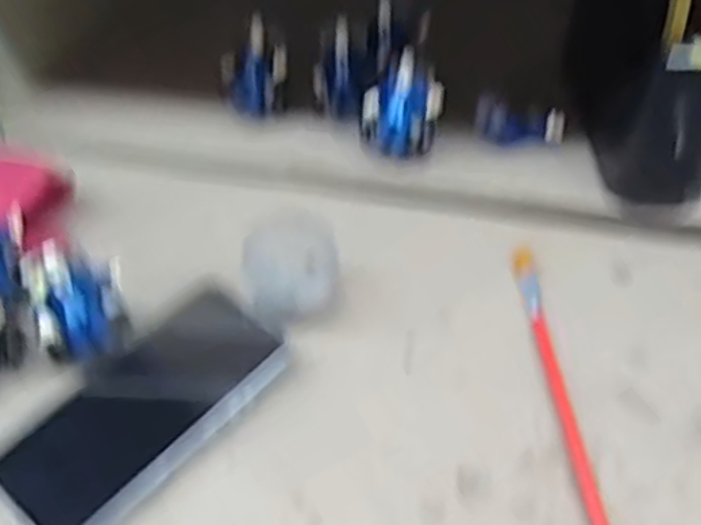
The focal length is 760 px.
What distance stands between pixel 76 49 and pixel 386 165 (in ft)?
1.401

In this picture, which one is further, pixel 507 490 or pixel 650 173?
pixel 650 173

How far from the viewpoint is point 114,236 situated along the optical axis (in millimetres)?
521

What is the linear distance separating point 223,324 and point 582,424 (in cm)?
20.6

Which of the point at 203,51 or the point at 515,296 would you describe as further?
the point at 203,51

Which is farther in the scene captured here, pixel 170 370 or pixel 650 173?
pixel 650 173

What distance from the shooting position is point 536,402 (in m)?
0.415

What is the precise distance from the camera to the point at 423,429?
1.345ft

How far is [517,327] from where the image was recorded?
449 mm

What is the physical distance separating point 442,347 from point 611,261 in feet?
0.409

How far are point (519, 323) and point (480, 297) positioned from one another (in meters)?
0.030

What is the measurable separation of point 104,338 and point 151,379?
38 mm

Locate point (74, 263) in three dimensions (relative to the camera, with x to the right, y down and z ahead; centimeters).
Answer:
(-15.4, 0.1, 43.1)

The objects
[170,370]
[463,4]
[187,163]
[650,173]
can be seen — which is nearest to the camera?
[170,370]

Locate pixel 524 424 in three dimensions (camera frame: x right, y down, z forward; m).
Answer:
(0.094, 0.087, 0.407)

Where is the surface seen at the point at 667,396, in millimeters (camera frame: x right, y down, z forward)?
(175, 74, 414)

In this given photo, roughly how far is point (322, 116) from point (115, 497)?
11.81 inches

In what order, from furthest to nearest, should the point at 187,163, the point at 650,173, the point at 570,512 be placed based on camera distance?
the point at 187,163 → the point at 650,173 → the point at 570,512

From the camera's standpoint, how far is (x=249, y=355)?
427 millimetres

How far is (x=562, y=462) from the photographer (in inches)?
15.32

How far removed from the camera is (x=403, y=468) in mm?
394

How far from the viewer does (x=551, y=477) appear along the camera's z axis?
0.386 m

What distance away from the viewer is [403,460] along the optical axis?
0.397 meters
